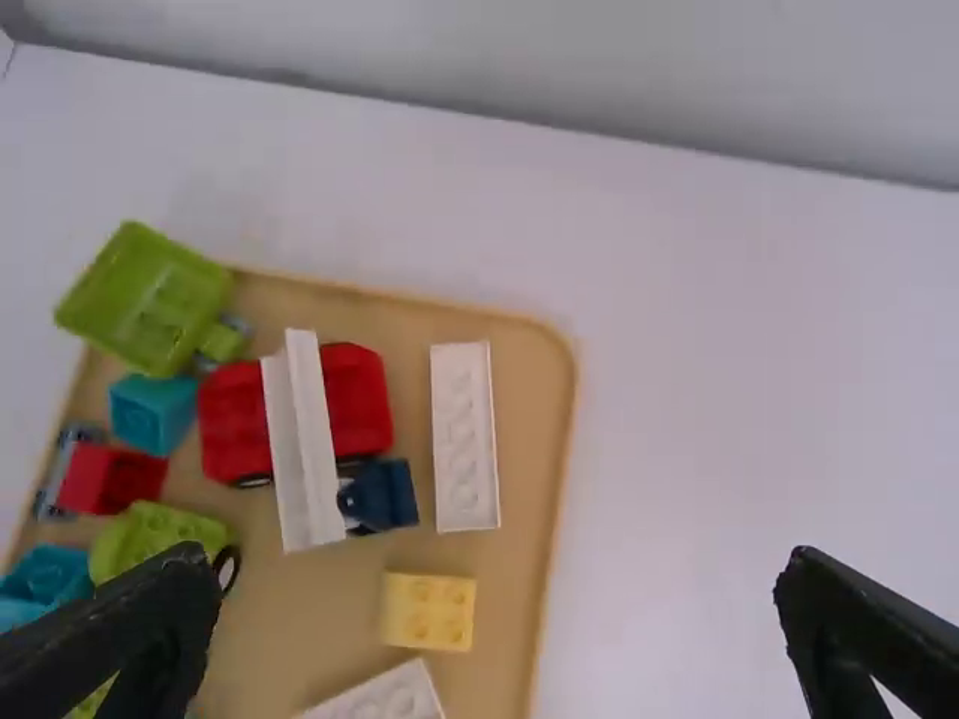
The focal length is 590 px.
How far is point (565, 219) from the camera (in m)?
0.34
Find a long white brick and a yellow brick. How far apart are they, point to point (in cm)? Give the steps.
Long white brick: at (465, 435), depth ≈ 30.2 cm
Yellow brick: at (430, 610), depth ≈ 27.2 cm
Offset in the image plane ≈ 8.0 cm
Depth offset = 30.2 - 27.2 = 3.0 cm
Distance = √(offset in the image plane² + depth offset²) = √(8.0² + 3.0²) = 8.5 cm
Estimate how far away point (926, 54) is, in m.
0.29
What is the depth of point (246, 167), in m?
0.35
